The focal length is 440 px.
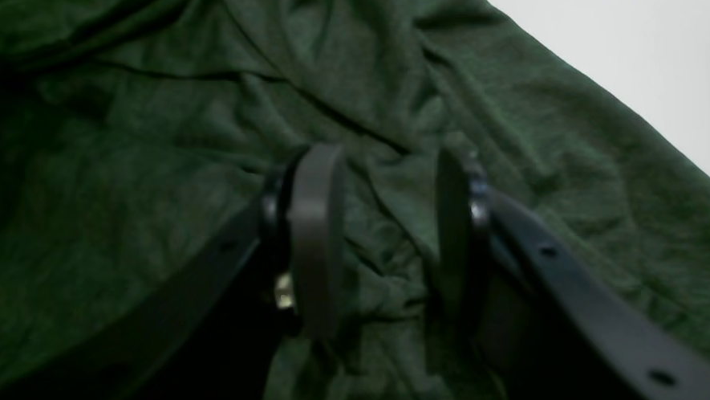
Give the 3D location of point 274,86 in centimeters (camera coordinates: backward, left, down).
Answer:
(-22.7, 4.0, -5.7)

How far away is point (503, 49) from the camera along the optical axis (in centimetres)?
20.1

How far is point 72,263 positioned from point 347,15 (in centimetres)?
18.5

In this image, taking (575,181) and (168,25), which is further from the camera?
(168,25)

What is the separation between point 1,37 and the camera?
0.281 metres

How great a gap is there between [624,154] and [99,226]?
24.6 centimetres

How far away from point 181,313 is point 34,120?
10.05 inches

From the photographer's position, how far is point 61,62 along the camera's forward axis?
267 millimetres

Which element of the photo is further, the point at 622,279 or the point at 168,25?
the point at 168,25

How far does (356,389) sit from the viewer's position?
6.32 inches

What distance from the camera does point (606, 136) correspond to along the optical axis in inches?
7.03

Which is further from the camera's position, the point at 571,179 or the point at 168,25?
the point at 168,25

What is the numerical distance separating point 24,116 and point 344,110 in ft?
0.624

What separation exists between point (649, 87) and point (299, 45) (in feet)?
0.538

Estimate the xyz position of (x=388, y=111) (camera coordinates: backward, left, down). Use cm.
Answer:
(-20.5, -1.6, -4.1)

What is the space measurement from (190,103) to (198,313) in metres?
0.195

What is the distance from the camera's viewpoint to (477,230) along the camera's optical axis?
0.084 meters

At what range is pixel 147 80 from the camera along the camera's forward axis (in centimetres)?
25.0

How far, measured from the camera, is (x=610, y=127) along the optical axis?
17.8cm

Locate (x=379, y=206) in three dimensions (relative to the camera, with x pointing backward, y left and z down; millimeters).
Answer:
(-195, -12, 3)

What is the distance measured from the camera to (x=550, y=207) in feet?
0.588
